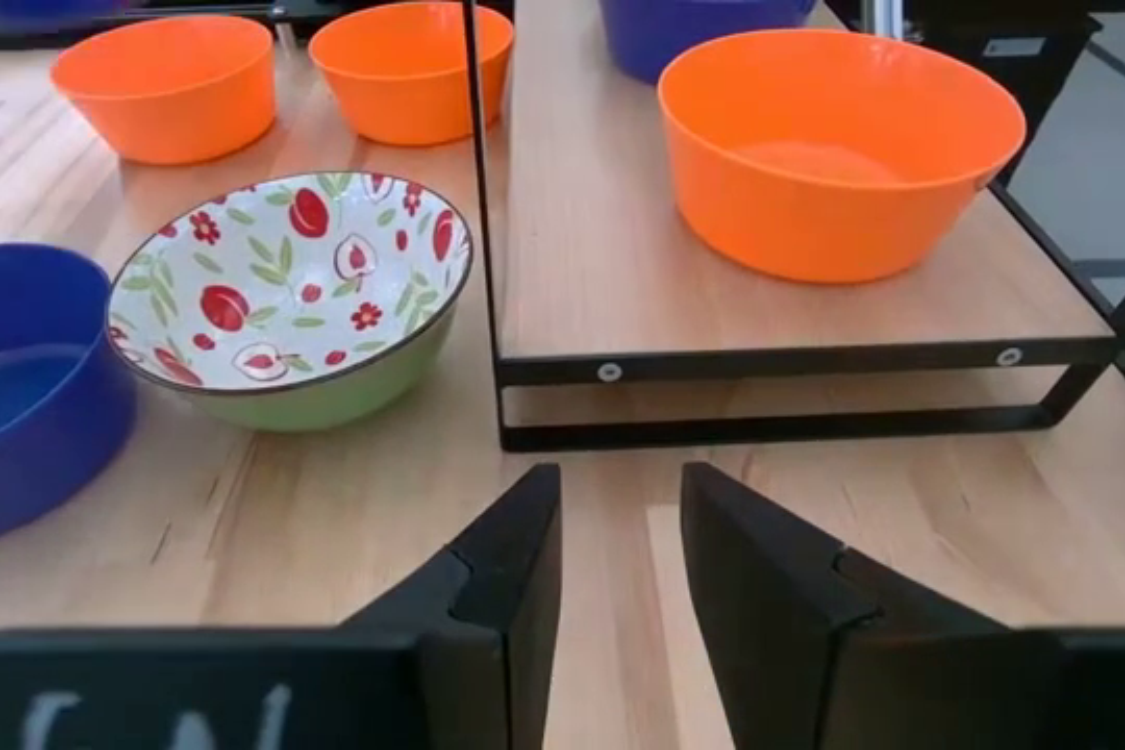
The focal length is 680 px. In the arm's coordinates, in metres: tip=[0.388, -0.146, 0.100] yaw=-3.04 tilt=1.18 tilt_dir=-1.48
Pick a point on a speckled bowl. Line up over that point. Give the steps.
Speckled bowl: at (286, 292)
Going straight down, the gripper lands at: (598, 737)
Offset right in the picture: about -0.122 m
Offset up in the picture: about 0.160 m
Picture right, in the arm's axes = (cos(yaw), sin(yaw)) = (cos(-3.04), sin(-3.04)) = (-0.995, -0.101)
Picture up, in the arm's axes = (-sin(yaw), cos(yaw)) = (0.101, -0.995)
Move = offset right * picture right + offset up * picture up = -0.122 * (-0.995, -0.101) + 0.160 * (0.101, -0.995) = (0.138, -0.147) m
Goal = tip + move = (0.388, -0.146) + (0.138, -0.147) = (0.526, -0.293) m
Length of the move = sqrt(0.138^2 + (-0.147)^2) = 0.202 m
Lined up to begin with (within 0.02 m)? 0.202 >= 0.02, so no
